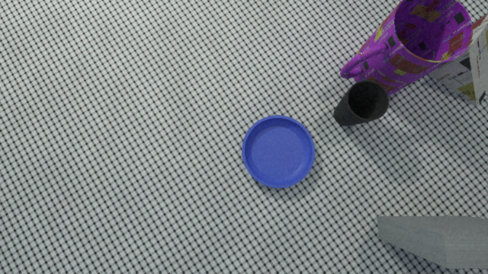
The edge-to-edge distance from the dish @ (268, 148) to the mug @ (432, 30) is 0.08 m.
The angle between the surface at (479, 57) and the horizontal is 40 deg.
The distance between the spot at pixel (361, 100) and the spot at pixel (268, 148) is 0.14 m.
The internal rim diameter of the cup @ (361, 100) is 0.05 m.
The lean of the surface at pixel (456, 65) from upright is 0 deg.
